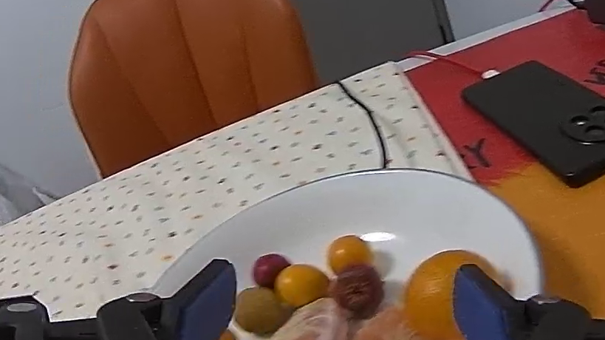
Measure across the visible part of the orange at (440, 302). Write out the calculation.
Real size: about 4.1 cm
Opposite edges: (424, 335), (467, 250)
Size in pixels = sqrt((467 - 424)^2 + (335 - 250)^2) = 95 px
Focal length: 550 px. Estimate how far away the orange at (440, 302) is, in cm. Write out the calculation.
Depth = focal length * real size / size in pixels = 550 * 4.1 / 95 = 23.7 cm
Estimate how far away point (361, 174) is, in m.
0.329
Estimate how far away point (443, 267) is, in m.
0.225
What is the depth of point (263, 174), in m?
0.459
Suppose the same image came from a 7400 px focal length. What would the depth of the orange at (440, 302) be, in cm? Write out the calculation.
Depth = focal length * real size / size in pixels = 7400 * 4.1 / 95 = 319.4 cm
